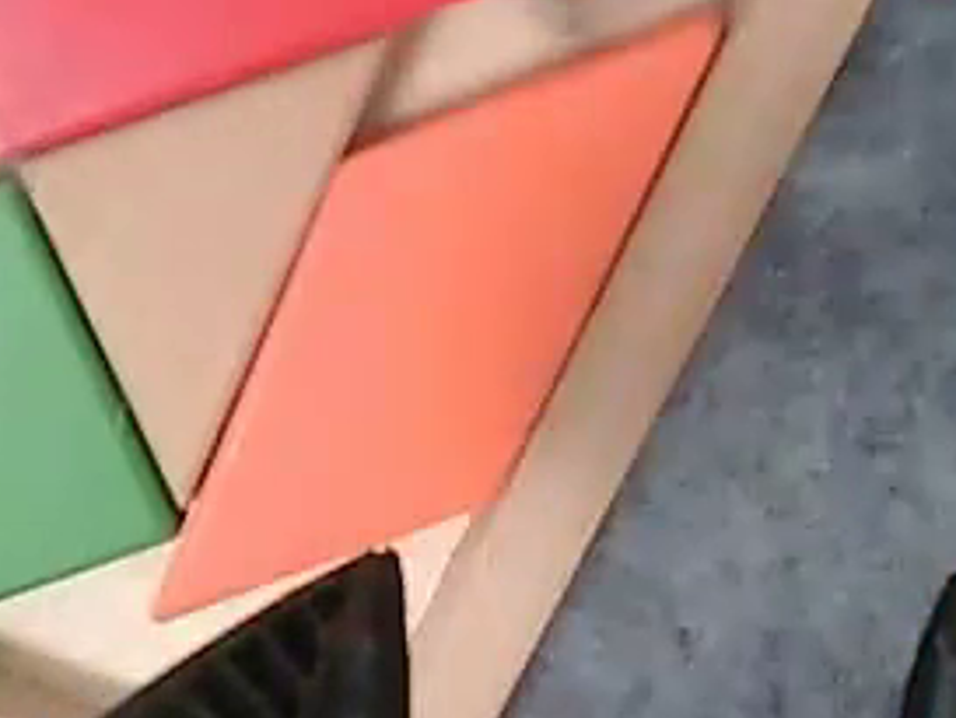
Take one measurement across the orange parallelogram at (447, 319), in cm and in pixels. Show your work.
Physical size ≈ 2.6 cm
Opposite edges: (300, 251), (563, 373)
Size in pixels = √((563 − 300)² + (373 − 251)²) = 290 px
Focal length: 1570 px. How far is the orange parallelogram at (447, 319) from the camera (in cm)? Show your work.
Depth = focal length × physical size / size in pixels = 1570 × 2.6 / 290 = 14.1 cm
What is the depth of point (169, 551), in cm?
15.4
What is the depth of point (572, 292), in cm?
14.1
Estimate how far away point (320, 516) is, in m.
0.146
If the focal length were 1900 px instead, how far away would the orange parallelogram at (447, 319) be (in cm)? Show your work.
Depth = focal length × physical size / size in pixels = 1900 × 2.6 / 290 = 17.0 cm
